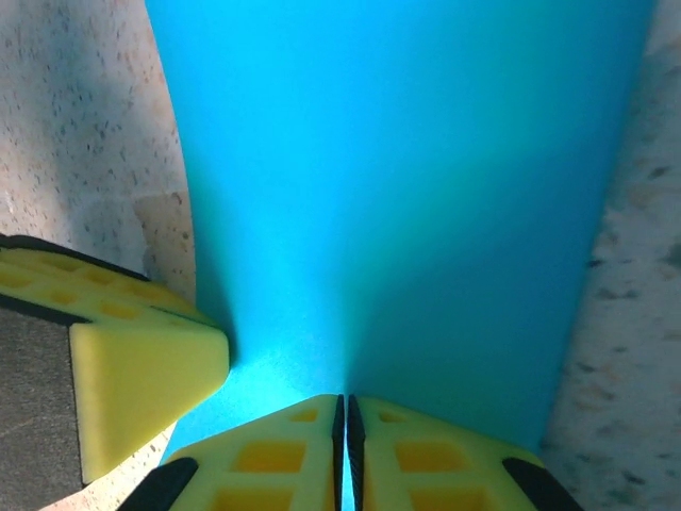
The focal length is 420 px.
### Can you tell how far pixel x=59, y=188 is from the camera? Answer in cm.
16.1

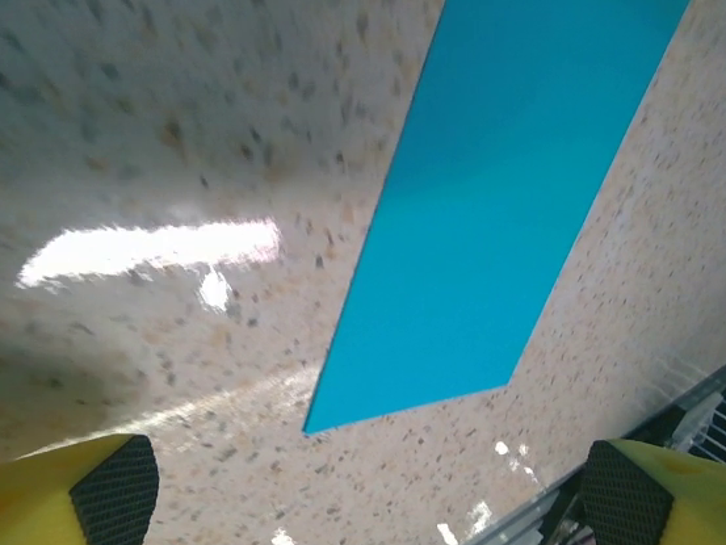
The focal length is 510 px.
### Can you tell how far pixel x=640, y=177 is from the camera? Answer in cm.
18.8

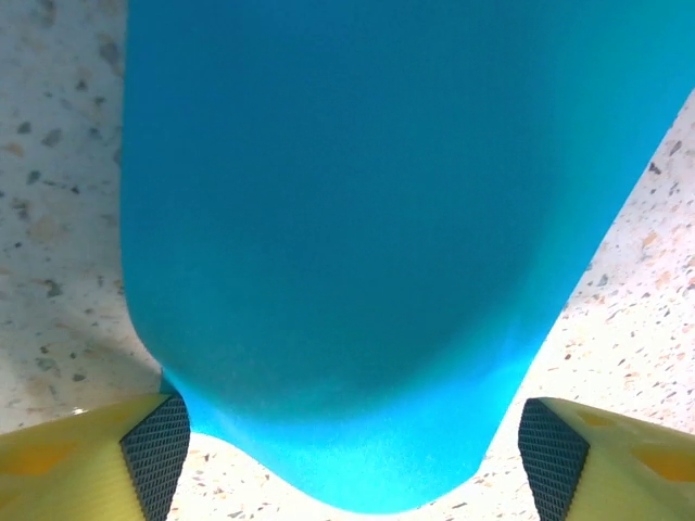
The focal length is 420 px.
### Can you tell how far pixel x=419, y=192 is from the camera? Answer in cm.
7.7

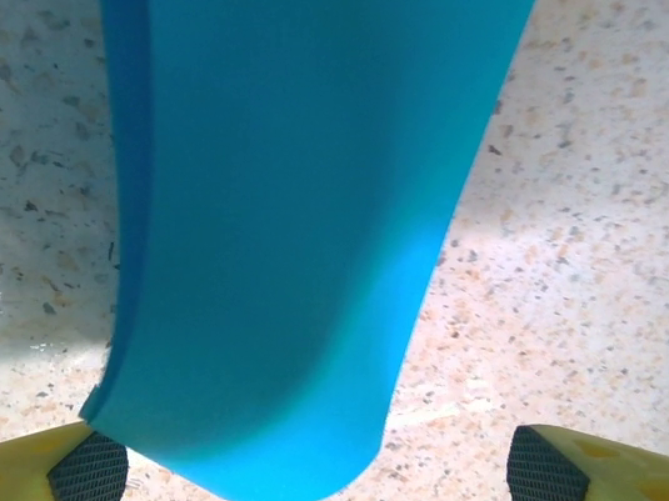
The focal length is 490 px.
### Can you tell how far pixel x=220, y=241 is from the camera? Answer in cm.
10.2

